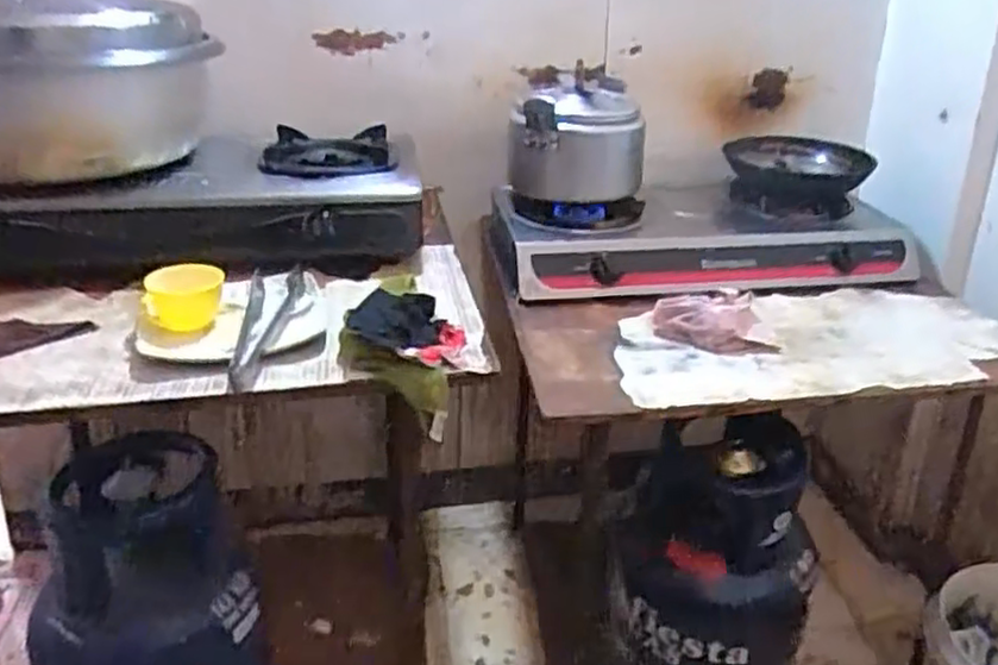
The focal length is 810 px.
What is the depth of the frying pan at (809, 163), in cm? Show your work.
Opposite edges: (723, 155), (877, 166)
Physical size: about 30.0 cm
Size in the image = sqrt((877 - 723)^2 + (166 - 155)^2) = 154 px
Depth = focal length * physical size / size in the image = 810 * 30.0 / 154 = 157.8 cm
